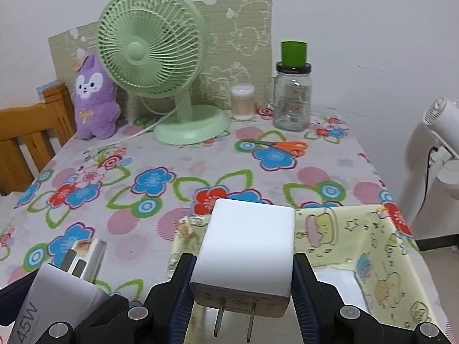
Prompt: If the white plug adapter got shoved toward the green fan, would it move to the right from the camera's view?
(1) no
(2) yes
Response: (1) no

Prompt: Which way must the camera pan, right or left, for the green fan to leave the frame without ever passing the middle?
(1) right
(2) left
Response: (1) right

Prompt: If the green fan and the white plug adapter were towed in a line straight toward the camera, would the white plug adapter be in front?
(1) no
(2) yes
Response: (2) yes

